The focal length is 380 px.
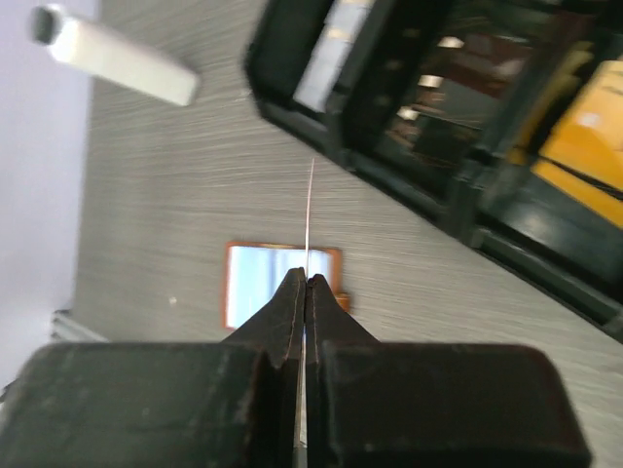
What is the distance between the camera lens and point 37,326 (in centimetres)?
73.3

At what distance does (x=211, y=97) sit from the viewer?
0.494 metres

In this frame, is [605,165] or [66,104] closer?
[605,165]

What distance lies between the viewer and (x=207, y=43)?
19.81 inches

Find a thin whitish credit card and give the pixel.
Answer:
(308,238)

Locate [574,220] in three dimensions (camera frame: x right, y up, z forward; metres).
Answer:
(0.178, 0.009, 0.256)

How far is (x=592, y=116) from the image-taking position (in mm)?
240

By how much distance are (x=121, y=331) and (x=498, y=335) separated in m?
0.552

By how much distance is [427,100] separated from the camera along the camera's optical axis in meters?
0.310

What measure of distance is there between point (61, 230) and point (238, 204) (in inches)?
19.53

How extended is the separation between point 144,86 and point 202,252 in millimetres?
216

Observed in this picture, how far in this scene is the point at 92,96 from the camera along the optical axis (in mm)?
696

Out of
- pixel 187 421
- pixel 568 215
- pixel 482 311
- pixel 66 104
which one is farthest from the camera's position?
pixel 66 104

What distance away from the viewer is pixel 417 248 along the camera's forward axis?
1.062 ft

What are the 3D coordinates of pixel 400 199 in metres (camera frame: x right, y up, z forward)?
(0.069, 0.027, 0.301)

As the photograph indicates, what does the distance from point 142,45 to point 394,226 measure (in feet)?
1.207

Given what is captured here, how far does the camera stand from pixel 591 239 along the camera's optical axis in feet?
0.821

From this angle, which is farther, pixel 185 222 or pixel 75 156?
pixel 75 156
